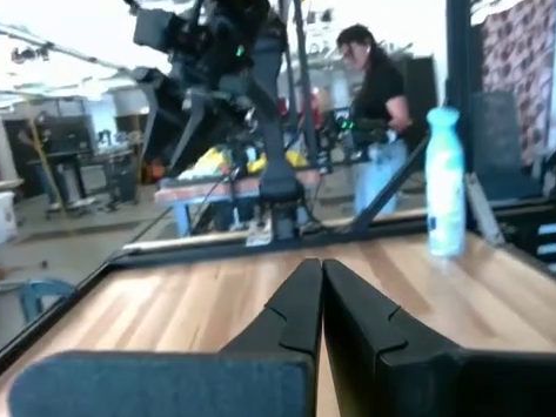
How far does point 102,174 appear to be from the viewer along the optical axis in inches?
196.00

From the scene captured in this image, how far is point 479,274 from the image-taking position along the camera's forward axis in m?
0.56

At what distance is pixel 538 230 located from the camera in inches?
29.79

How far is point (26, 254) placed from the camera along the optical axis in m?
4.13

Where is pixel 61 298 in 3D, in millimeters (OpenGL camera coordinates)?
(-356, -149, -632)

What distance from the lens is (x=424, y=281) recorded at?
558mm

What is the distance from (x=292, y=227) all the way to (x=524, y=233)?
1.567 ft

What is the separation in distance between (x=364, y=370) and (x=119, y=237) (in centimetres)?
455.0

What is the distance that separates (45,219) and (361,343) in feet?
19.65

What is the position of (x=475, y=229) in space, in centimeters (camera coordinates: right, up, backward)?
(39.0, -4.2, -73.6)

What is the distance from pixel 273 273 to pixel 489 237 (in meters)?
0.40

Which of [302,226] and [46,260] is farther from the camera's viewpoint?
[46,260]

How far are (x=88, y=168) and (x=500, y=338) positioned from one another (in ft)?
17.34

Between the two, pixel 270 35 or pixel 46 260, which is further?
pixel 46 260

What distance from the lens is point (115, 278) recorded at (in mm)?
742

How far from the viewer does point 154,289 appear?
666 mm

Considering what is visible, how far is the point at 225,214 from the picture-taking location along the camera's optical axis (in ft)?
6.92

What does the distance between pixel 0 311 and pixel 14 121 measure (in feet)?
9.15

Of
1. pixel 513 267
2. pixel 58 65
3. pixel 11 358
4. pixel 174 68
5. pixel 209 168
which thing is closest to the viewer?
pixel 174 68

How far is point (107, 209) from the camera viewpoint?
5320 mm

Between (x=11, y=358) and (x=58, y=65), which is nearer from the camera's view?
(x=11, y=358)

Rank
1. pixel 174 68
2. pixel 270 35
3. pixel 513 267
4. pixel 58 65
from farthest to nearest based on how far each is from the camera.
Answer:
1. pixel 58 65
2. pixel 270 35
3. pixel 513 267
4. pixel 174 68

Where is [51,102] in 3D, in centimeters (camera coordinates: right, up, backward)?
(-274.5, 128.2, -467.4)
